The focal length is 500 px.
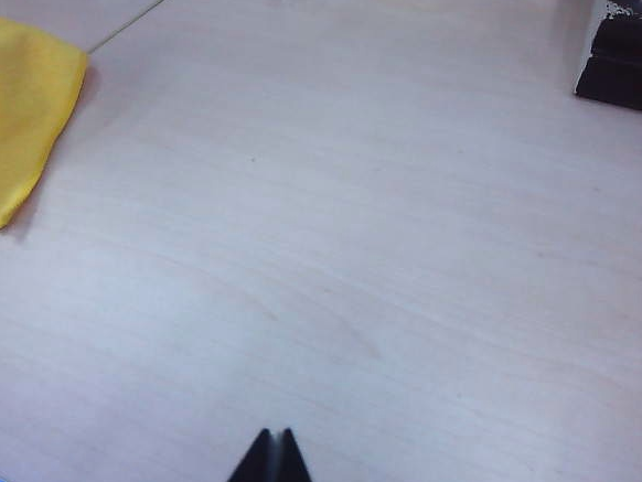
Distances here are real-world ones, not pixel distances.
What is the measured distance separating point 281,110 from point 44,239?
15.4 cm

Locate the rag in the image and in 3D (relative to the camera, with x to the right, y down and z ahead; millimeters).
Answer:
(12,114), at (-172, -71, 282)

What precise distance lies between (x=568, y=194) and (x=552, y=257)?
48mm

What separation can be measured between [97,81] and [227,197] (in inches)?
5.76

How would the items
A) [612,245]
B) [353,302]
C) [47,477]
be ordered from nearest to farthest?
[47,477], [353,302], [612,245]

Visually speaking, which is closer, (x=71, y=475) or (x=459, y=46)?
(x=71, y=475)

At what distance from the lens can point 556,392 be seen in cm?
19.8

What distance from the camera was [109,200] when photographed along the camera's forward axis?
0.869 feet

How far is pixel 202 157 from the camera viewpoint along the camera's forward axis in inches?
11.30

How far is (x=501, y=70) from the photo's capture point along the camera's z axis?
0.347 meters

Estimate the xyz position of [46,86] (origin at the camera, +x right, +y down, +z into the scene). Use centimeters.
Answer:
(-16.5, -9.3, 30.3)

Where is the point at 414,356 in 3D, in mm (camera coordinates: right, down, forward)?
(39, 48, 208)

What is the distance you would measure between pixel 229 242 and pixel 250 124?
94mm

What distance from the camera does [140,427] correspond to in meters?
0.188

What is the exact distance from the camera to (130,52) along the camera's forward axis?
1.177ft

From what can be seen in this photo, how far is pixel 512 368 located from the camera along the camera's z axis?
0.205 metres

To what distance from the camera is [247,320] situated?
21.8cm

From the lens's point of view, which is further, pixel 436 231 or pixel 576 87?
pixel 576 87
